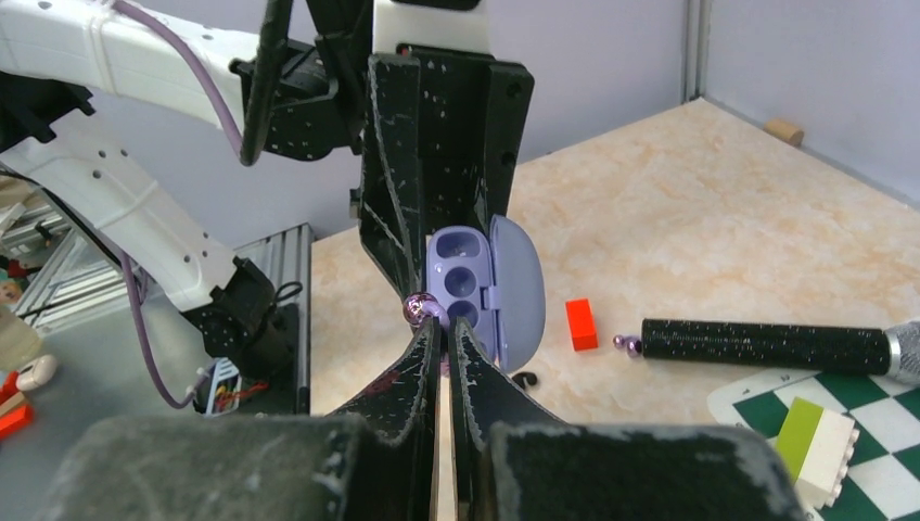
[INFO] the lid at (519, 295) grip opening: 20 millimeters.
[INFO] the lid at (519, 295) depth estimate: 174 millimeters.
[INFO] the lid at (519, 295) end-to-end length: 55 millimeters.
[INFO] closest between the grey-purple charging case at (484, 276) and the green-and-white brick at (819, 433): The grey-purple charging case.
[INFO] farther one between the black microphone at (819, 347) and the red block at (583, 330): The red block.
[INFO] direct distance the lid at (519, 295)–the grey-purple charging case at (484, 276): 19 millimeters.
